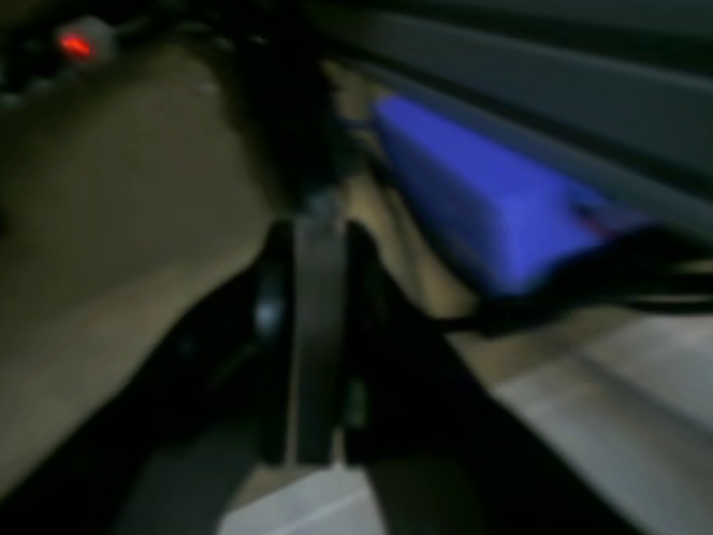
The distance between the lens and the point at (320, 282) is 98 mm.
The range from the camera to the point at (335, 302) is 98 mm.
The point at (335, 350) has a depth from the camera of 98 mm.
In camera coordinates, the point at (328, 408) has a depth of 100 mm.
